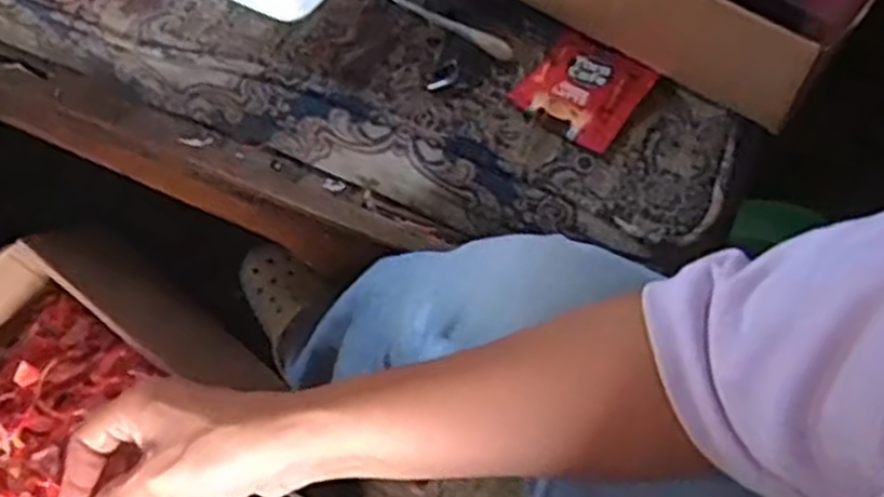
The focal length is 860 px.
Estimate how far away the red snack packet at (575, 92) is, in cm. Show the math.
Opposite edges: (539, 61), (631, 118)
Real size ≈ 8.7 cm
Size in the image = √((631 - 539)² + (118 - 61)²) = 108 px
Distance = focal length × real size / size in the image = 860 × 8.7 / 108 = 69.3 cm
